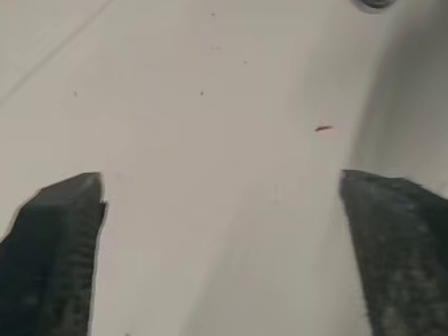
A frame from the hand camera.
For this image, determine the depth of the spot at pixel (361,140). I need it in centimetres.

21.1

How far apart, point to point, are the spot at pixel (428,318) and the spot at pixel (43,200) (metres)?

0.060

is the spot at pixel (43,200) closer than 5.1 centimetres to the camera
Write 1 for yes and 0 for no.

0

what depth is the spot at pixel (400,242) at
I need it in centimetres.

8.1

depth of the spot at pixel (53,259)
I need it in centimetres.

7.0

